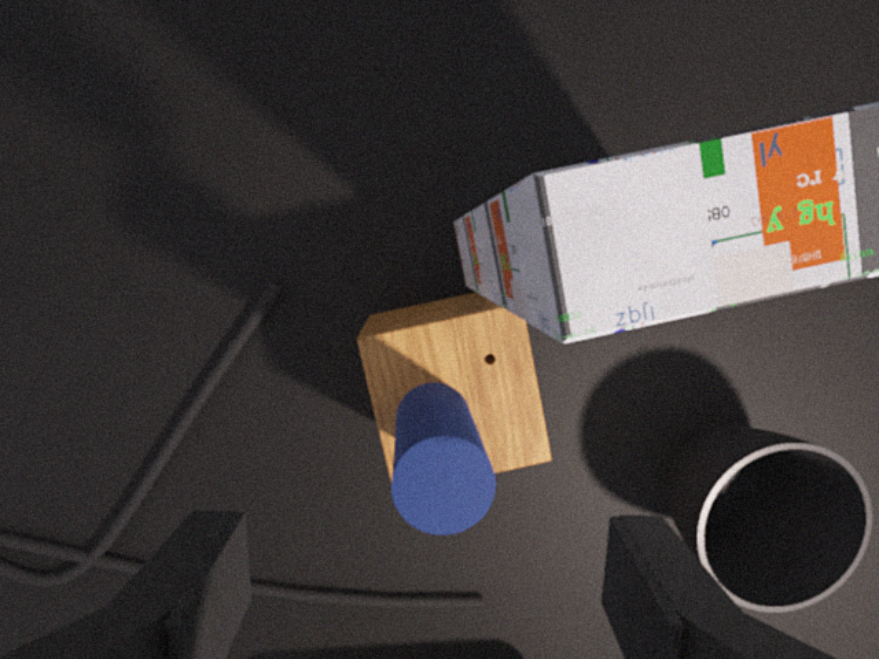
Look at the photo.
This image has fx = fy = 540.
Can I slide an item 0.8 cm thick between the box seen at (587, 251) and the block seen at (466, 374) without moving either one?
No.

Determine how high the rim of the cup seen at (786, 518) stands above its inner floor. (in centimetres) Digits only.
5.5

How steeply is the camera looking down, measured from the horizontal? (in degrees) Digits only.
81

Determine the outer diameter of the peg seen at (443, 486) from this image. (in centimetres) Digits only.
2.8

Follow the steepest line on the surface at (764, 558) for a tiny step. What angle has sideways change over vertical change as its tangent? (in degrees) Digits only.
11

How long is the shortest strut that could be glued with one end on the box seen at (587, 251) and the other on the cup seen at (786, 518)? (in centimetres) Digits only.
8.9

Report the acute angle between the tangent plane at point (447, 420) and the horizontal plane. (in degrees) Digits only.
90

